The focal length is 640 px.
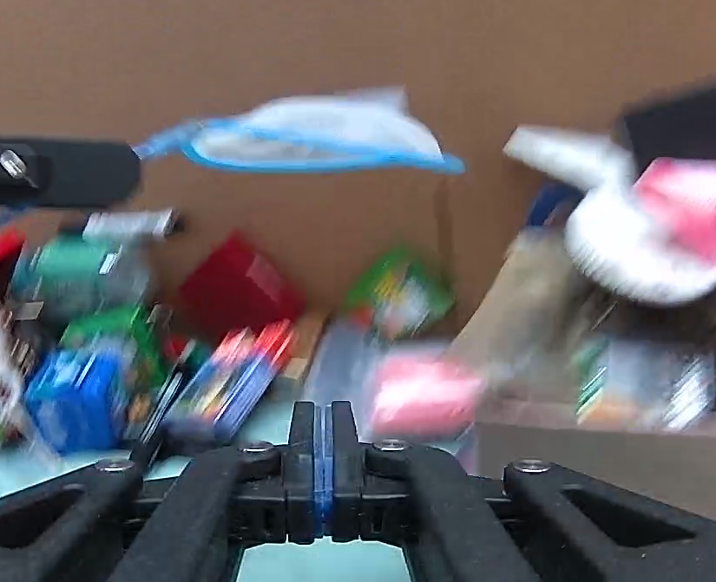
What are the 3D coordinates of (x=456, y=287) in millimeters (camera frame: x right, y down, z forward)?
(73, -2, 481)

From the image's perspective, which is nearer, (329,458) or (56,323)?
(329,458)

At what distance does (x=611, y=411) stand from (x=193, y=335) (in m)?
0.388

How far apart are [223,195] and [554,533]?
45.8 cm

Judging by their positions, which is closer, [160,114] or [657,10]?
[657,10]

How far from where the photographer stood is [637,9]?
14.43 inches

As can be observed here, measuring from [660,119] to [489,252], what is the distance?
0.690 ft

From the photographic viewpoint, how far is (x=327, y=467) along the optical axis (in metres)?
0.101

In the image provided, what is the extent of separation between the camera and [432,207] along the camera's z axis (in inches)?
18.13

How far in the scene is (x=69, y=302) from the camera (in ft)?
1.623

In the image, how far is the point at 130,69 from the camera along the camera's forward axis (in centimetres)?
47.7

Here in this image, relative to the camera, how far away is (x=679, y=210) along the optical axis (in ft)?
0.764

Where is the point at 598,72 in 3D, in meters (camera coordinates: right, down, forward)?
(0.160, -0.142, 0.391)

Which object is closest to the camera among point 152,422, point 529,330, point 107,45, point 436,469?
point 436,469

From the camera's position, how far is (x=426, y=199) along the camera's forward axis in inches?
18.07

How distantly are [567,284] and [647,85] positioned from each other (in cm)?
18.9

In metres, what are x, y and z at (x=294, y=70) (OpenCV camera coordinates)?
(-0.044, -0.157, 0.444)

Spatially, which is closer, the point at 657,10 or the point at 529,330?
the point at 529,330

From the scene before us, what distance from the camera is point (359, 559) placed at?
31.3 cm

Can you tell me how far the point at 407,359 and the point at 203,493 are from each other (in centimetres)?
36.6

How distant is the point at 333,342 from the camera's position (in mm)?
489

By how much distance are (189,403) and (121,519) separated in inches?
13.95

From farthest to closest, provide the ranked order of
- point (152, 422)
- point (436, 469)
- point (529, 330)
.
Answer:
1. point (152, 422)
2. point (529, 330)
3. point (436, 469)
